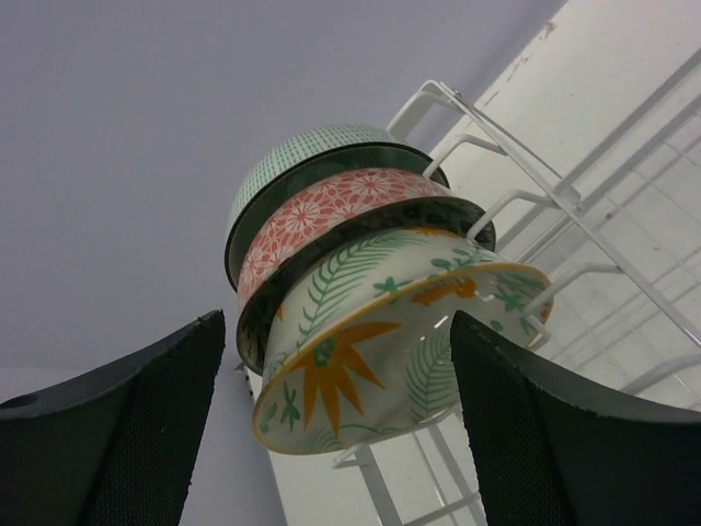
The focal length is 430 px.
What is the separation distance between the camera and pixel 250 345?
16.1 centimetres

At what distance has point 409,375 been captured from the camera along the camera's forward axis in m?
0.200

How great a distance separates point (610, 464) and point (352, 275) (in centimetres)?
7.9

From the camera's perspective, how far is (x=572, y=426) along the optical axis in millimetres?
79

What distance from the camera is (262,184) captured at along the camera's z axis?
16.7 centimetres

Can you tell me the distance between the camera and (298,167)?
162 mm

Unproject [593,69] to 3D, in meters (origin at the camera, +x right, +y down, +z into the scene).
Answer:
(0.224, -0.187, 0.402)

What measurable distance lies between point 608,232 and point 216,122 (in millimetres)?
379

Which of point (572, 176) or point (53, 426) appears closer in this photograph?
point (53, 426)

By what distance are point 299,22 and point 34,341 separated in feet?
1.670

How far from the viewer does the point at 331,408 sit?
187 millimetres

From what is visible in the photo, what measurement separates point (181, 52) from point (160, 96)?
0.045 meters

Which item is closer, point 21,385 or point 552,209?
point 552,209

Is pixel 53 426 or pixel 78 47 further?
pixel 78 47

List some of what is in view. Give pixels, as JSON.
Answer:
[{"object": "pale yellow floral bowl", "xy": [394, 351]}]

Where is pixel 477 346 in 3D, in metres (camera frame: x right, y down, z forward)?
(0.035, 0.024, 0.125)

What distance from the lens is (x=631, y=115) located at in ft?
1.213

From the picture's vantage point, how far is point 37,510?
0.063 meters
